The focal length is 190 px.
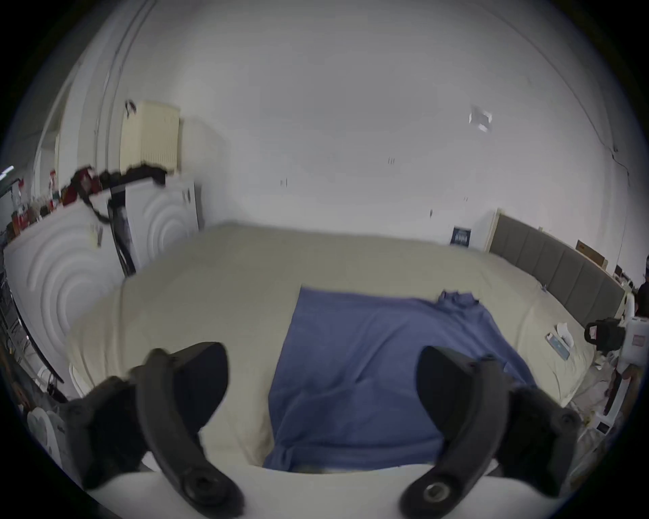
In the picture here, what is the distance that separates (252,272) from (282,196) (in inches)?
26.50

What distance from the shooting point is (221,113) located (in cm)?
88.5

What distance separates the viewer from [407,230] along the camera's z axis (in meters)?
1.195

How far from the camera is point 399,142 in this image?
96.1 centimetres

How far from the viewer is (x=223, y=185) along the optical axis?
1101 millimetres

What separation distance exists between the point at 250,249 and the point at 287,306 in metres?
0.399

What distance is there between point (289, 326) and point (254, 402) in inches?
7.73

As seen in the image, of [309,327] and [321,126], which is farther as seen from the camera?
[321,126]

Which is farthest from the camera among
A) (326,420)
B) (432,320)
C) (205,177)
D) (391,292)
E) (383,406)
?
(205,177)

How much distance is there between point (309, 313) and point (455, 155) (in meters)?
1.322

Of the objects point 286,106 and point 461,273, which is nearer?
point 461,273

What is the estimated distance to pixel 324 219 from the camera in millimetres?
1185

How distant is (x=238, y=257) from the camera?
0.702 meters

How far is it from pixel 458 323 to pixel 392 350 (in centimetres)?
24.2

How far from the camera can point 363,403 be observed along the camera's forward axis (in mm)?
269

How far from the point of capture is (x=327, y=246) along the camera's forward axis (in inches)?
34.84

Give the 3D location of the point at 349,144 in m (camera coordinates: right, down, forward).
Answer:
(0.144, -0.679, 0.987)

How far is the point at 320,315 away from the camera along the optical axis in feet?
1.540

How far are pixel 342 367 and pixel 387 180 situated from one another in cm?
106.6

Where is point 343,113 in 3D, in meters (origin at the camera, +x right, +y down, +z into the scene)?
(0.110, -0.861, 0.903)

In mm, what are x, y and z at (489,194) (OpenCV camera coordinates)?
(1230, -495, 1034)

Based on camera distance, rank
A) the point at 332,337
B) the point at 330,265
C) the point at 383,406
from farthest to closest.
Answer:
the point at 330,265
the point at 332,337
the point at 383,406

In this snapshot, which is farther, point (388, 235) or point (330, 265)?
point (388, 235)
